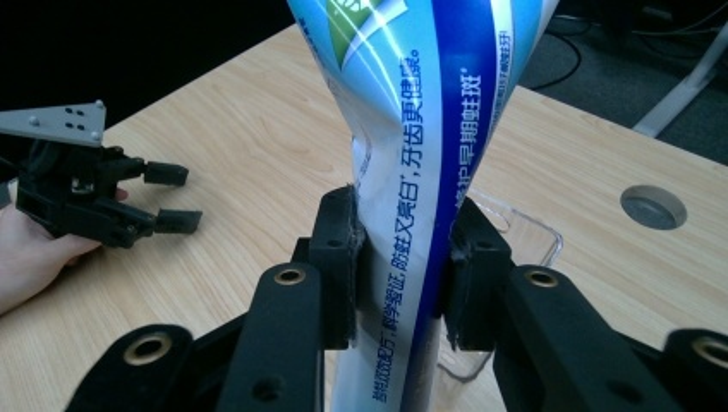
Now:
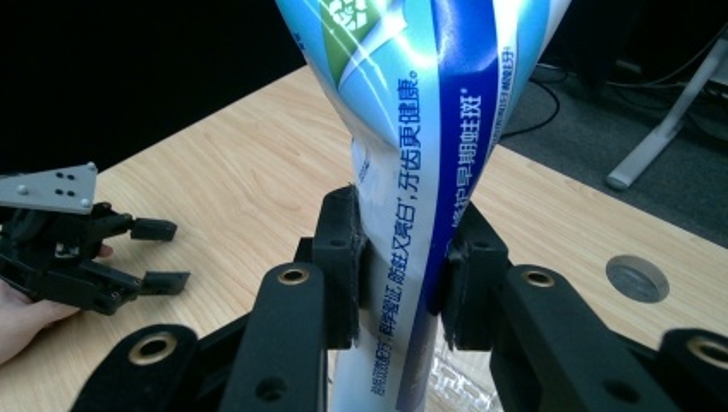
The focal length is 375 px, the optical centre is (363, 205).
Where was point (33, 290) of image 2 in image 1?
[54, 224]
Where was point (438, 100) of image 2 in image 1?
moved
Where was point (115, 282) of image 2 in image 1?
[130, 217]
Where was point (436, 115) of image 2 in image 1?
moved
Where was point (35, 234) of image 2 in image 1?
[50, 167]
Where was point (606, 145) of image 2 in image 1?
[630, 98]
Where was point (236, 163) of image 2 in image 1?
[244, 112]
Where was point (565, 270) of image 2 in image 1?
[578, 202]
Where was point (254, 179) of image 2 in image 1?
[263, 125]
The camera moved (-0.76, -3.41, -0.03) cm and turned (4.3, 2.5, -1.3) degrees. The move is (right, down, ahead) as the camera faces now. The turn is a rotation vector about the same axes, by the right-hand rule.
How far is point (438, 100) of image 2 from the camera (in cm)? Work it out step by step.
In image 1: it moved, so can't triangulate
Estimated depth ~ 6.2 cm
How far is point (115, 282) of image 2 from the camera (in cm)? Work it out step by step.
In image 1: (130, 217)
Lens distortion: small
With the camera's turn undone = (130, 217) rotated by (-4.3, -2.5, 1.3) degrees = (105, 240)
Parallax in y = 240 - 282 = -42 px
Pixels from centre = 240 - 205 = 35 px
Depth = (focal length * move down - pixels from centre * move ahead) / parallax = (375 * (-3.41) - 35 * (-0.03)) / (-42) = (-1278.75 - (-1.05)) / (-42) = -1277.7 / (-42) = 30.4 cm
